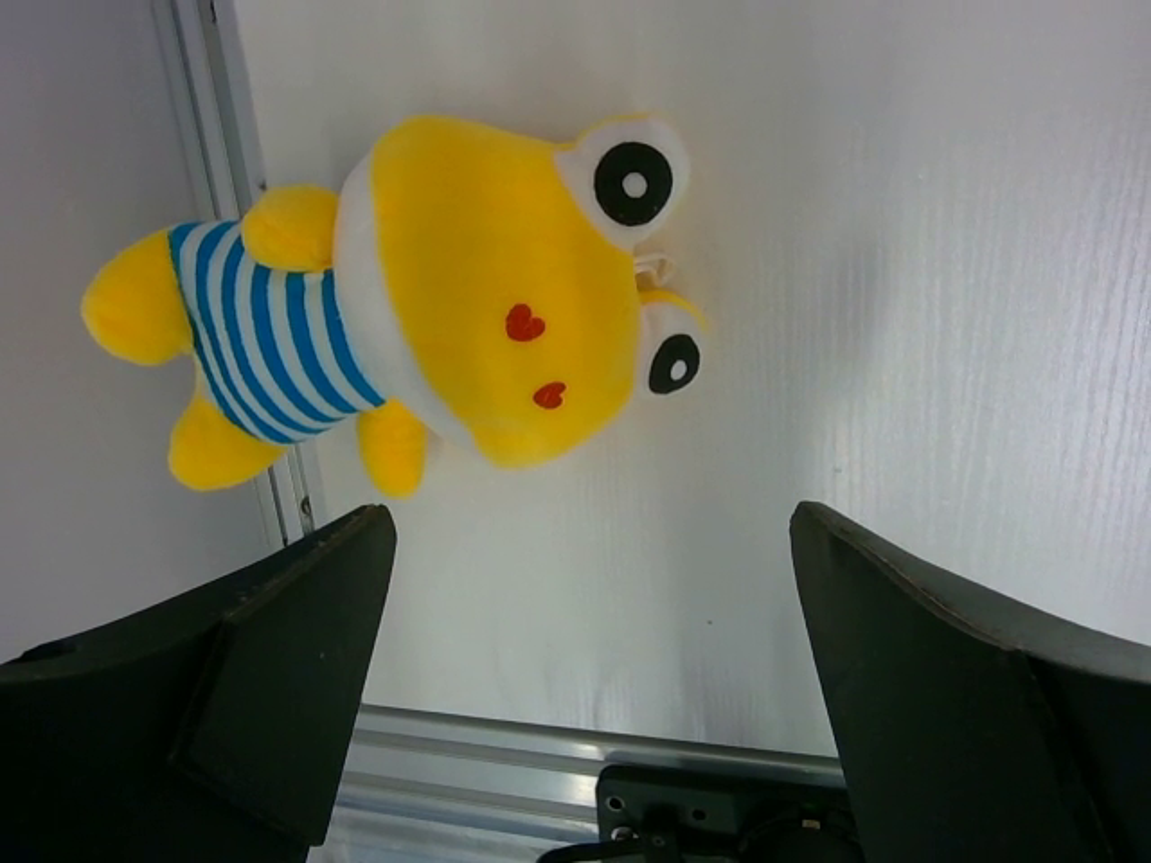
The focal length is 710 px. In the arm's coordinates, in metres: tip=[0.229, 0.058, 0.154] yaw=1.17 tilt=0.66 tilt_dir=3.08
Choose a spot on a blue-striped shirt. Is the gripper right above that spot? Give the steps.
Blue-striped shirt: pixel (285, 378)
Going straight down, the gripper lands at: (678, 397)
Error right in the image ≈ -0.127 m
Error up in the image ≈ 0.015 m
Image right, in the arm's axes = (cos(yaw), sin(yaw)) = (cos(1.17), sin(1.17)) = (0.390, 0.921)
Image up, in the arm's axes = (-sin(yaw), cos(yaw)) = (-0.921, 0.390)
Move = error right × image right + error up × image up = -0.127 × (0.390, 0.921) + 0.015 × (-0.921, 0.390) = (-0.063, -0.111) m
Target = tip + move = (0.229, 0.058) + (-0.063, -0.111) = (0.166, -0.053) m
Distance to move = √((-0.063)² + (-0.111)²) = 0.128 m
Lined up (within 0.02 m)? 0.128 ≥ 0.02, so no
